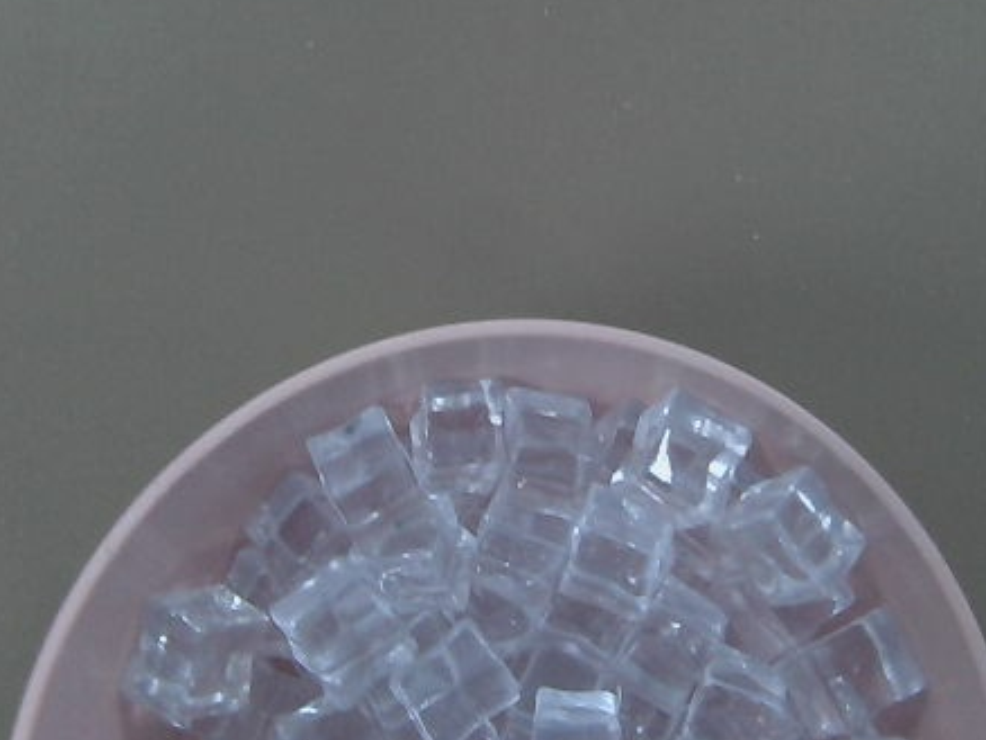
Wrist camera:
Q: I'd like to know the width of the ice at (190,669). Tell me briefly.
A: From the image, the width of the ice at (190,669) is estimated at 0.029 metres.
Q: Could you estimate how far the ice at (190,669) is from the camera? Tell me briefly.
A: The range from the camera to the ice at (190,669) is 0.232 metres.
